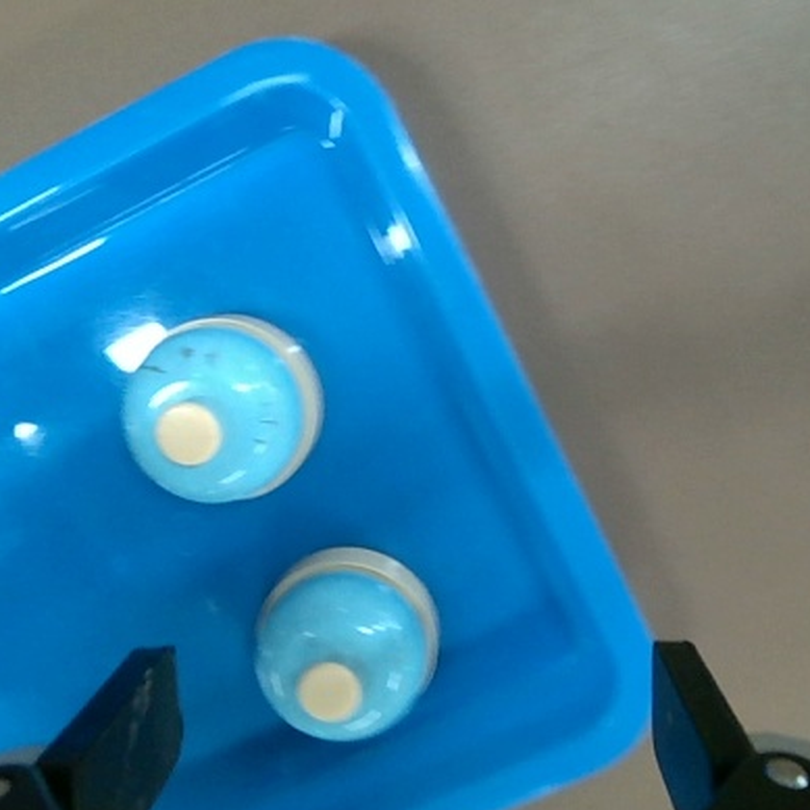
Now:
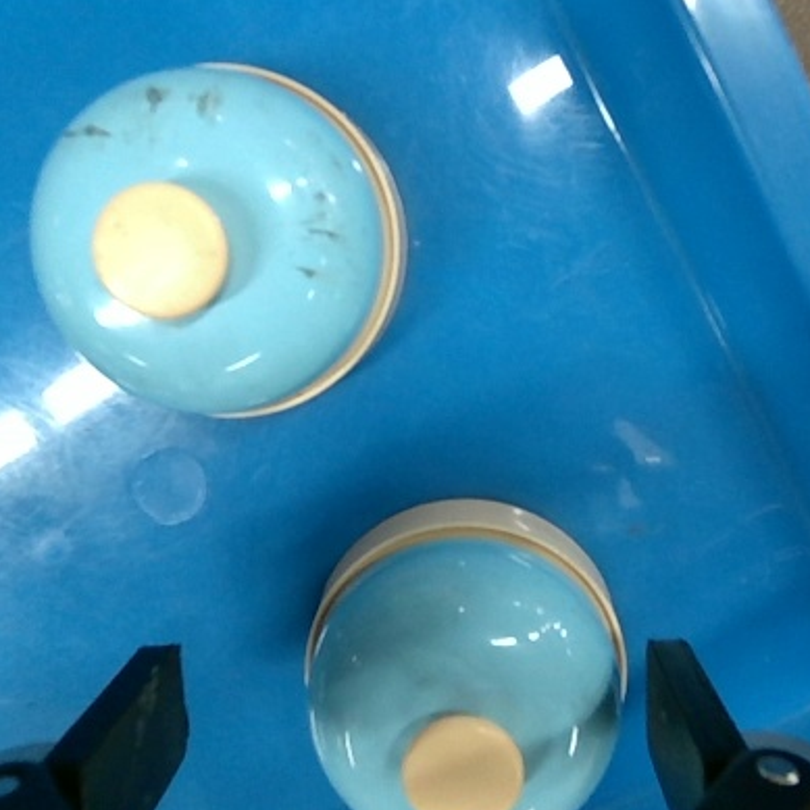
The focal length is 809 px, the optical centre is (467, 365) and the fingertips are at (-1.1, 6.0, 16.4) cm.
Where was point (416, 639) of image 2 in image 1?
[313, 623]
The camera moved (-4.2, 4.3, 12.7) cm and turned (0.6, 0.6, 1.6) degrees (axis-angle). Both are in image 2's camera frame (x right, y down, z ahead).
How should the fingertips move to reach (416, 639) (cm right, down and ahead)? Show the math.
In image 1: (313, 623)
Lens distortion: small
Without the rotation = (313, 623) rotated by (-0.6, -0.6, -1.6) degrees = (311, 637)
Disparity in x = 311 - 416 = -105 px
Pixels from centre = 311 - 467 = -156 px
Depth = (focal length · move right - pixels from centre · move ahead) / disparity = (809 · (-4.2) - (-156) · 12.7) / (-105) = (-3397.8 - (-1981.2)) / (-105) = -1416.6 / (-105) = 13.5 cm
Right of the camera = (x - centre x) · depth / focal length = (416 - 467) · 13.5 / 809 = -0.9 cm
Down from the camera = (y - centre y) · depth / focal length = (639 - 365) · 13.5 / 809 = 4.6 cm
Offset = (right, down, depth) - fingertips = (-0.9, 4.6, 13.5) - (-1.1, 6.0, 16.4) = (0.2, -1.4, -2.9) cm
Between the fingers? maybe
